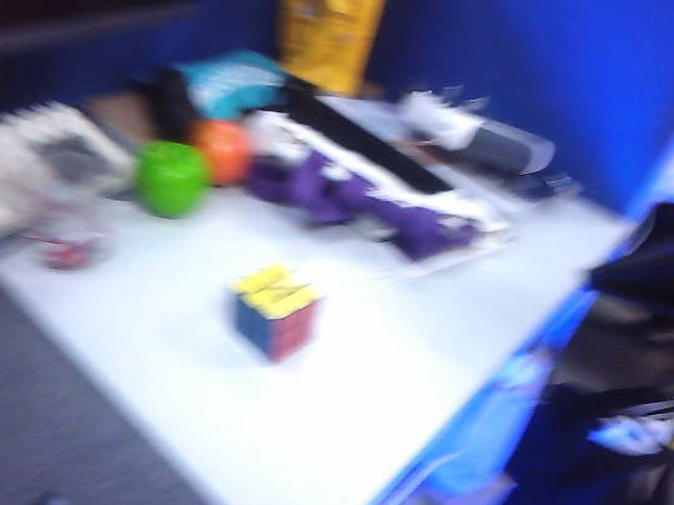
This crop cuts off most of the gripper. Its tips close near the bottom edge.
How far forward must the end effector still travel before its fingertips come level with the cube? In mm, please. 332 mm
